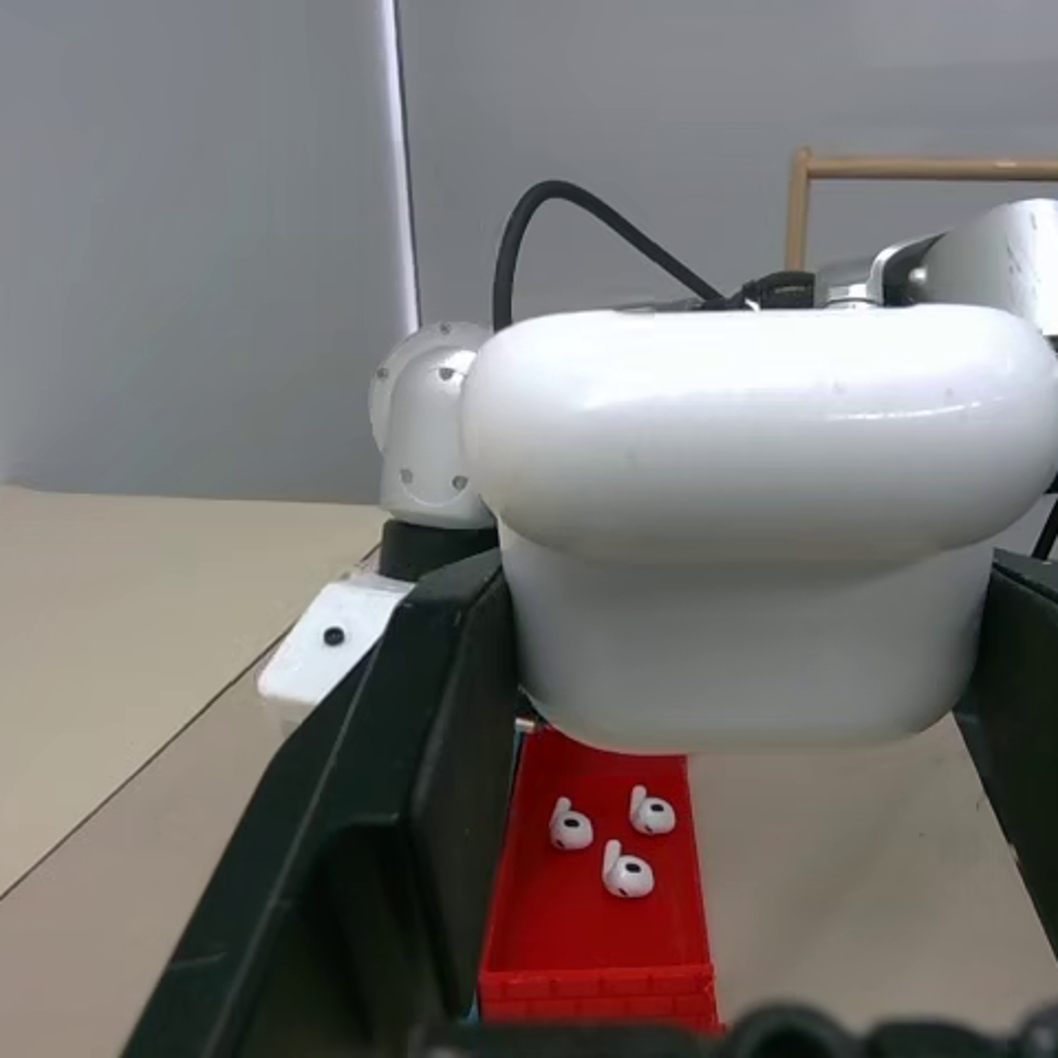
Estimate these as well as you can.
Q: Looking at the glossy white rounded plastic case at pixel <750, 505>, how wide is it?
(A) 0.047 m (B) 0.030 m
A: A
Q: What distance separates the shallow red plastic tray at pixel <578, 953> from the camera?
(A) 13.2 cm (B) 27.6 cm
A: B
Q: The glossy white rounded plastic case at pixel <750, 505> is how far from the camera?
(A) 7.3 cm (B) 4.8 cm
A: A
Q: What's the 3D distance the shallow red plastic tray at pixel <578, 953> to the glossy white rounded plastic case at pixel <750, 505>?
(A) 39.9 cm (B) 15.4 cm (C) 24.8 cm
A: C
